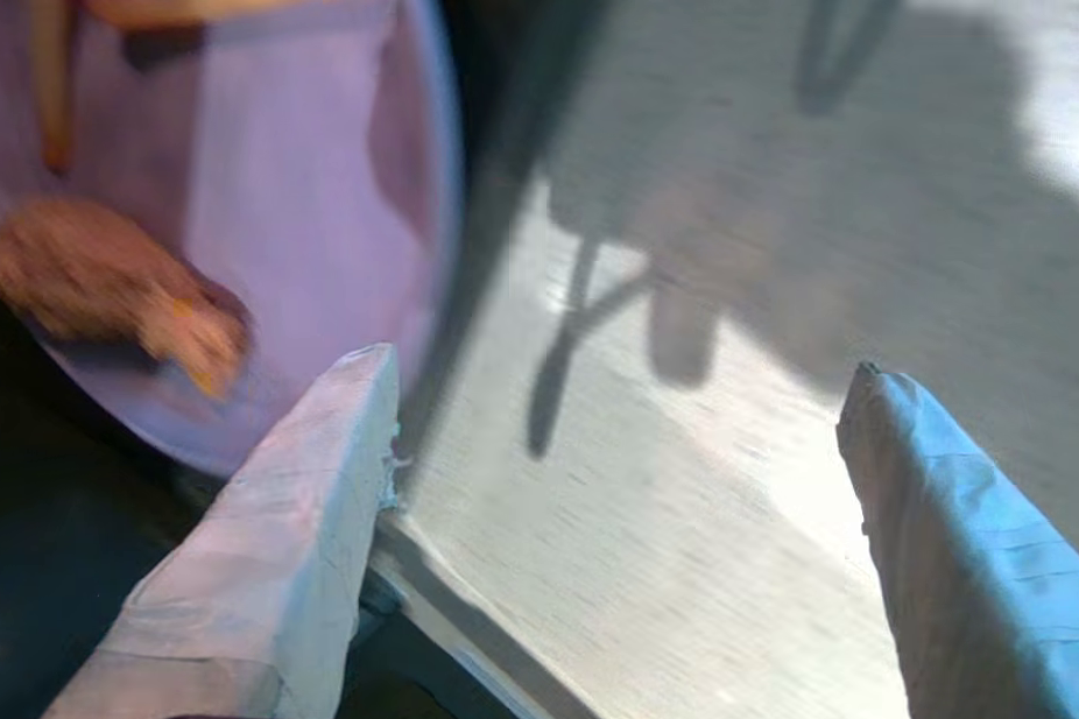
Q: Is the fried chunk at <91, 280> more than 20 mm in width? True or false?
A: True
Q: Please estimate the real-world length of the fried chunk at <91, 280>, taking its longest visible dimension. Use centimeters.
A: 8.1 cm
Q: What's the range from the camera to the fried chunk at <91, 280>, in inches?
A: 8.7 in
